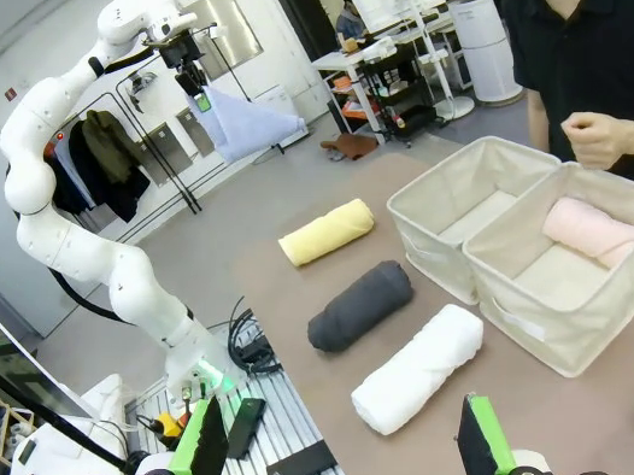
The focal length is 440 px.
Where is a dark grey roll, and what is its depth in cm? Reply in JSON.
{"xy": [382, 291], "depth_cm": 76.4}
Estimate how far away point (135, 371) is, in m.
2.54
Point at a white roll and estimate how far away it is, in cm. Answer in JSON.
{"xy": [387, 399], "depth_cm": 59.0}
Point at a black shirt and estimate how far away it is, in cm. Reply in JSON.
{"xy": [626, 60], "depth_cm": 51.8}
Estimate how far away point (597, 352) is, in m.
0.54
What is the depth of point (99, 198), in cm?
351.2
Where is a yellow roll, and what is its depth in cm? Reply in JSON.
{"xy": [347, 223], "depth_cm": 96.9}
